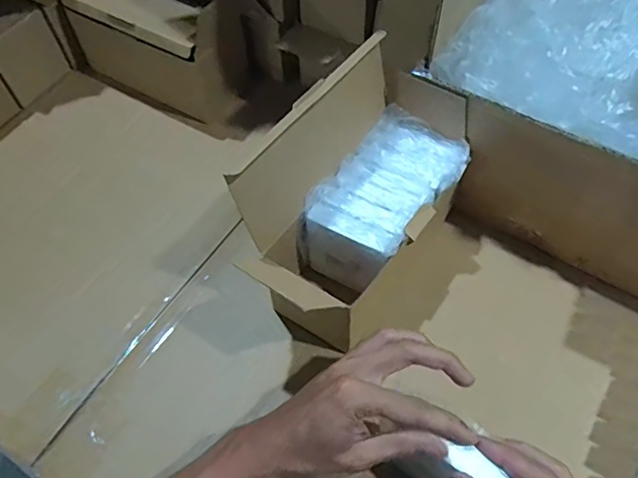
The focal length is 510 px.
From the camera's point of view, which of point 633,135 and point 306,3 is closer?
point 633,135

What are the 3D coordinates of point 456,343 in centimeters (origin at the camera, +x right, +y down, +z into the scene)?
(13.1, 10.0, 48.4)

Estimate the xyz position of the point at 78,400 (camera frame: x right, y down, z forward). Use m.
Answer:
(-0.219, 0.148, 0.459)

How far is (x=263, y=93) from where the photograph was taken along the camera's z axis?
0.701 metres

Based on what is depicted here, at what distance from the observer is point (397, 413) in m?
0.340

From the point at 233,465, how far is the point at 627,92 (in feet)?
1.451

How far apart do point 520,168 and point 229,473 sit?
0.382m

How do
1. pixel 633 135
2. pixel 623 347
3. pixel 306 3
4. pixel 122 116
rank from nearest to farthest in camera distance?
pixel 633 135, pixel 623 347, pixel 306 3, pixel 122 116

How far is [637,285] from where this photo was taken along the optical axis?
49.6 centimetres

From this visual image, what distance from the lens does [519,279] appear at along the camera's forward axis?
1.724ft

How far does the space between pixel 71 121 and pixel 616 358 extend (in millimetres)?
673

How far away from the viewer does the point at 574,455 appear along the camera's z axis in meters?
0.427

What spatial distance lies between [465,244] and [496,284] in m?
0.053

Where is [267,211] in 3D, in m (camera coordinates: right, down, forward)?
(-0.043, -0.022, 0.430)

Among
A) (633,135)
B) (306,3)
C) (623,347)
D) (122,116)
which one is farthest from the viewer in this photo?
(122,116)

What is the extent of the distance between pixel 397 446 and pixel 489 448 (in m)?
0.061

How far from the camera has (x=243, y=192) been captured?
1.320 ft

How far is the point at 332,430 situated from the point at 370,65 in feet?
1.039

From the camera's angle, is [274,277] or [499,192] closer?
[274,277]

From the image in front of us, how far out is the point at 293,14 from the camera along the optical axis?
0.619 meters

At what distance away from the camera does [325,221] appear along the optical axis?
45.6 centimetres

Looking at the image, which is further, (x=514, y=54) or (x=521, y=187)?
(x=521, y=187)

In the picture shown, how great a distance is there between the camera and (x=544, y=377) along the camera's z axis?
1.526 feet
